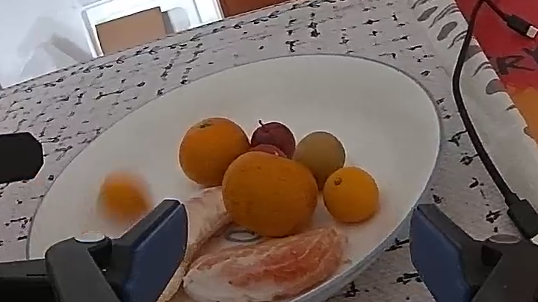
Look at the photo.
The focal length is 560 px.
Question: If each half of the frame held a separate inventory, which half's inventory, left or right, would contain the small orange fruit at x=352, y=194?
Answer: right

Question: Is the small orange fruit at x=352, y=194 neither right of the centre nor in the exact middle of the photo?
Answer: no

